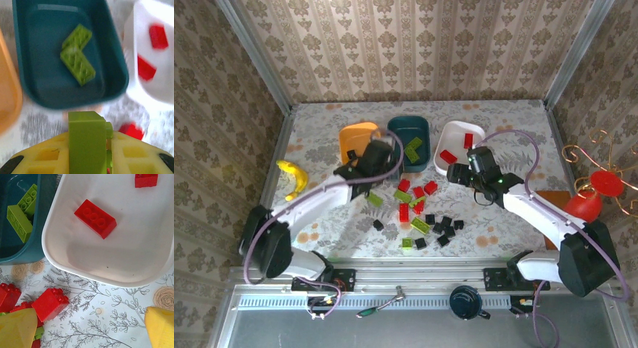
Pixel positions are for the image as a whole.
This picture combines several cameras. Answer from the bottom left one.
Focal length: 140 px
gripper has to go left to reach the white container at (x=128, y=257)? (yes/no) no
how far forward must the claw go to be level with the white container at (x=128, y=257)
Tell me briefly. Looks like 12cm.
